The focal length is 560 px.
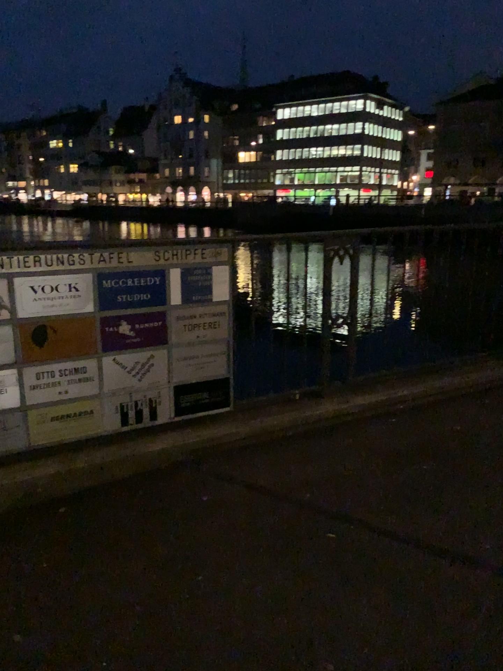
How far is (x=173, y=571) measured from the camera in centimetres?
204

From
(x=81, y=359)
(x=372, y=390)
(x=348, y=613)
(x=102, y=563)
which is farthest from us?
(x=372, y=390)

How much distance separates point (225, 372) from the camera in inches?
118

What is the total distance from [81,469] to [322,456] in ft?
3.96

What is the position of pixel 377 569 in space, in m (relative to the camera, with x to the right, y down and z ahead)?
(0.46, 0.87, 2.01)

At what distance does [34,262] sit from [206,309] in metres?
0.87

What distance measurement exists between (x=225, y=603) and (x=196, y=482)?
0.82 metres

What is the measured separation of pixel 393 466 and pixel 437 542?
63 centimetres

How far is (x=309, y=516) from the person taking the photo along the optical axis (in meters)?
2.35

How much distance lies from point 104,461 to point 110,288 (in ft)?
2.77

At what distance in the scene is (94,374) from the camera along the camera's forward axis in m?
2.66

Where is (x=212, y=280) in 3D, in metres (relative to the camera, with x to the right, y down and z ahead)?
(-0.20, -0.24, 2.85)

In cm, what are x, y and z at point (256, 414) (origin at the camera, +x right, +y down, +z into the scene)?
(4, 49, 320)

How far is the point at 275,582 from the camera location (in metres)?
1.96

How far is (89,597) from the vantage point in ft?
6.32

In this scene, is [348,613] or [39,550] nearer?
[348,613]

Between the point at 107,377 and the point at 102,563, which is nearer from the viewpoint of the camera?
the point at 102,563

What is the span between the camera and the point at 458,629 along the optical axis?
5.69 ft

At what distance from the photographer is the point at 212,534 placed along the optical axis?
7.36 ft

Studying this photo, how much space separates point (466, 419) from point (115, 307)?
216 cm

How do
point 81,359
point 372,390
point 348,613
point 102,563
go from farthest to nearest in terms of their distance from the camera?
point 372,390
point 81,359
point 102,563
point 348,613

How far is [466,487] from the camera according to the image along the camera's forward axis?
255cm
